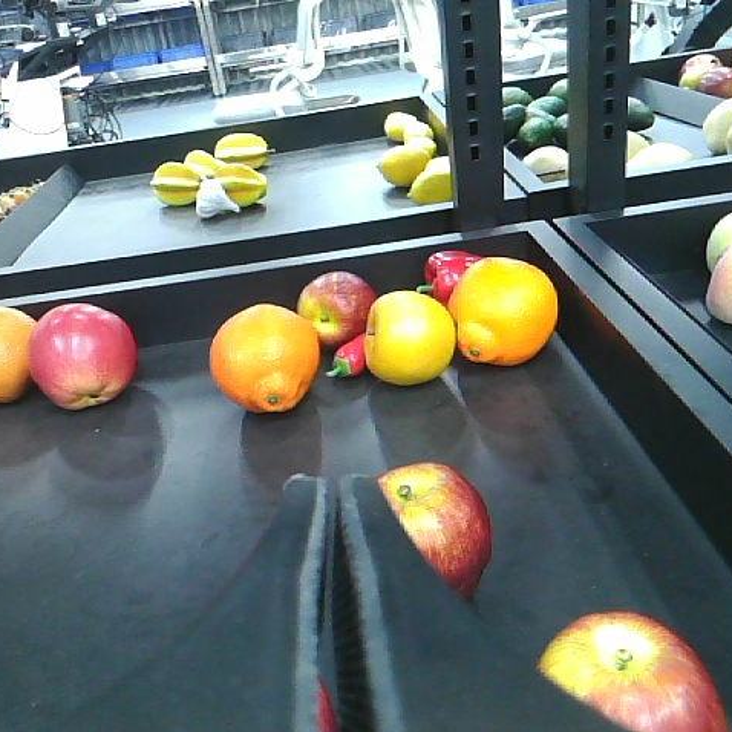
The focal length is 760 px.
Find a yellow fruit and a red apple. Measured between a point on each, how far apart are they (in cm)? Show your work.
Yellow fruit: pixel (411, 337), depth ≈ 63.5 cm
Red apple: pixel (83, 348), depth ≈ 68.0 cm
Difference in the image plane ≈ 29.0 cm
Depth difference = 68.0 - 63.5 = 4.5 cm
Distance = sqrt(difference in the image plane^2 + depth difference^2) = sqrt(29.0^2 + 4.5^2) = 29.3 cm
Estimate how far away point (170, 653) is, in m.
0.07
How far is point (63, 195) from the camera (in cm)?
142.9
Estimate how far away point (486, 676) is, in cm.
6.8
